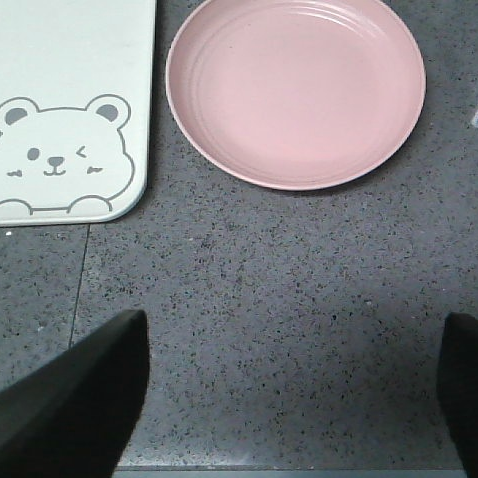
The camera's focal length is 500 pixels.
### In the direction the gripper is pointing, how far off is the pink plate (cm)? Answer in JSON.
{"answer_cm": 30.8}

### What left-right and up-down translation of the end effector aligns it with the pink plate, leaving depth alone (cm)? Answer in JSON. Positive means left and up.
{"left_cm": 0.0, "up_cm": 2.6}

